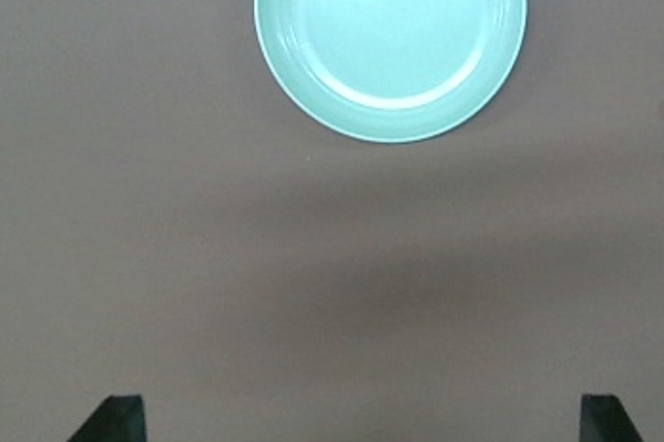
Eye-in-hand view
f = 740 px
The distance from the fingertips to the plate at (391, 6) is 417 millimeters.
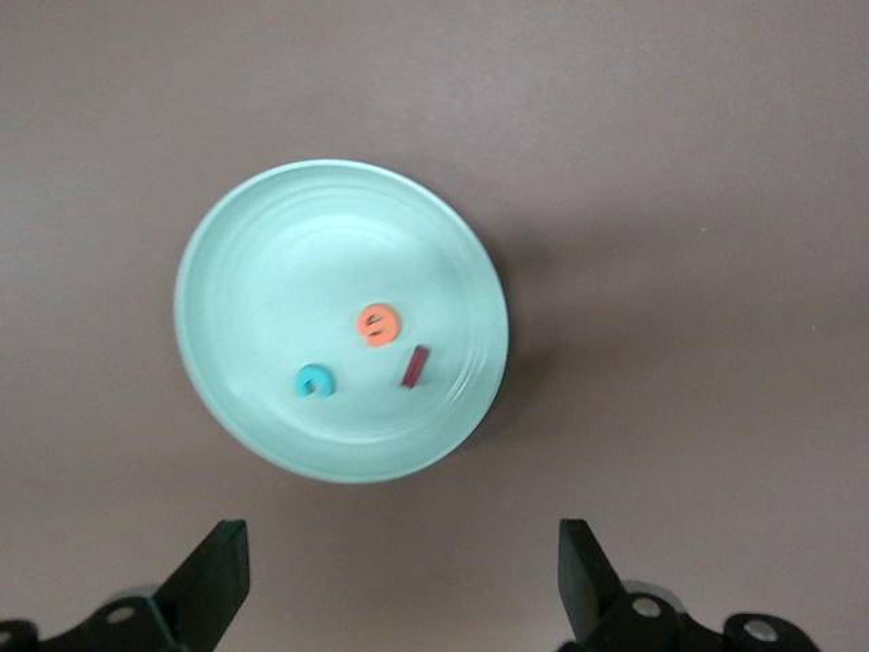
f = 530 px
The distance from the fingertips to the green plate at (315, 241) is 199 millimeters.
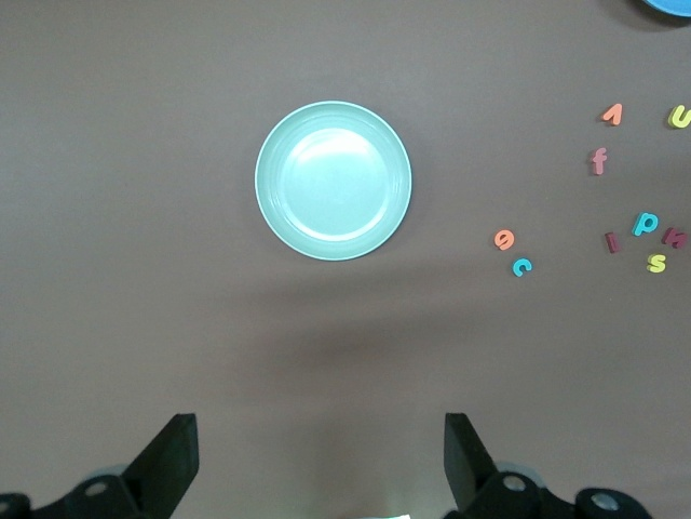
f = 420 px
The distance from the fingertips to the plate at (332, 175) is 418 millimeters.
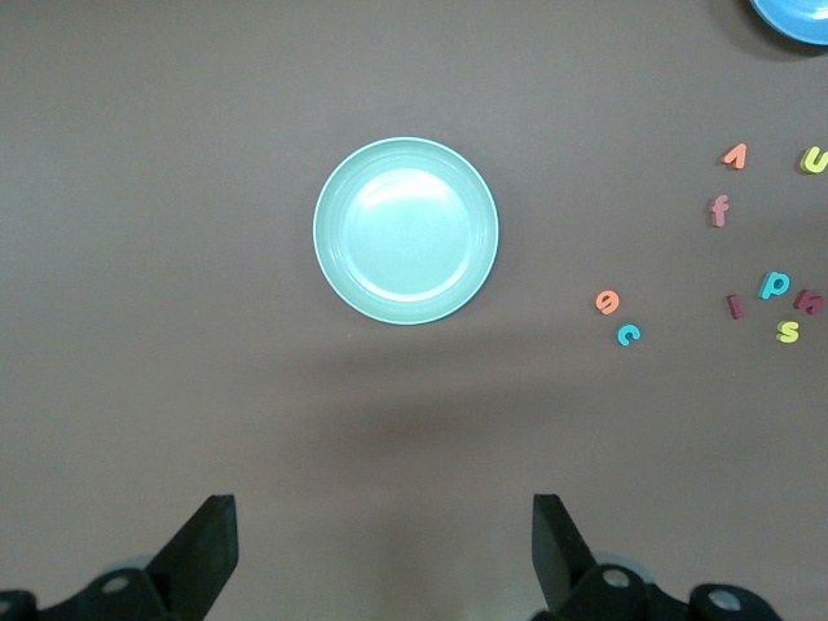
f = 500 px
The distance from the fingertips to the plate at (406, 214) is 421 millimeters.
